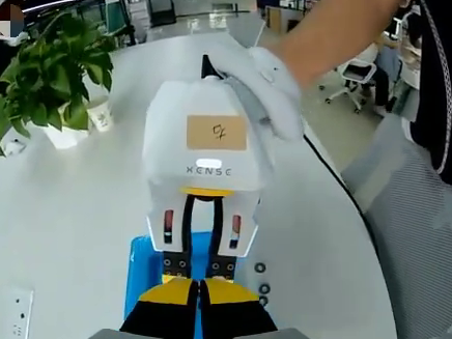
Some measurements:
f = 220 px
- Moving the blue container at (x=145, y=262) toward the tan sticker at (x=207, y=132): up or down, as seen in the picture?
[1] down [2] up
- 2
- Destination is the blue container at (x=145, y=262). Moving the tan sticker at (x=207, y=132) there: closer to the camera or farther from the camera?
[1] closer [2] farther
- 2
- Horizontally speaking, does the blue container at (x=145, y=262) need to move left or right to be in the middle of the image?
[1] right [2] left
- 1
